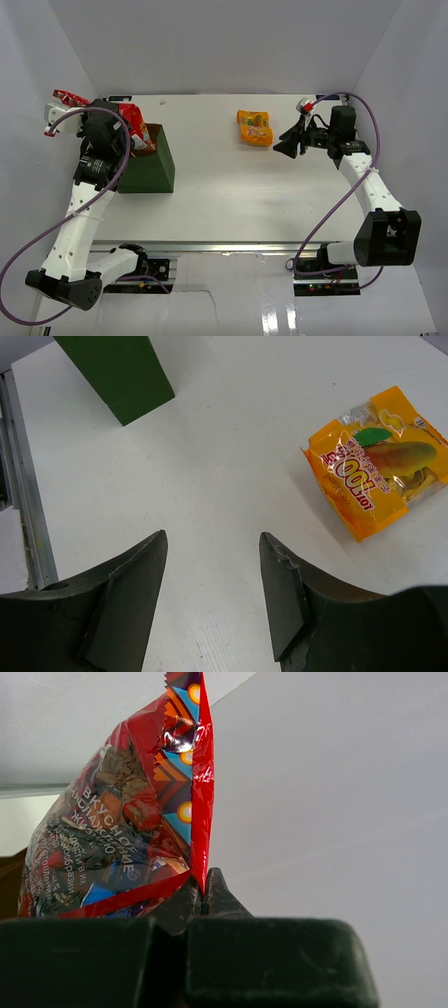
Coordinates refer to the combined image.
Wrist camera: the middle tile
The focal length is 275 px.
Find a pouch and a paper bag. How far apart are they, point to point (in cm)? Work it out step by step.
Pouch: pixel (374, 480), depth: about 29.4 cm
Paper bag: pixel (119, 375), depth: about 42.5 cm
Offset across the image: about 37.1 cm
Depth offset = 42.5 - 29.4 = 13.1 cm
Distance = sqrt(offset across the image^2 + depth offset^2) = sqrt(37.1^2 + 13.1^2) = 39.3 cm
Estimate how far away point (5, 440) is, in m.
0.550
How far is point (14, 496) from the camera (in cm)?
49.1
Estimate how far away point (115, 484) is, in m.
0.456
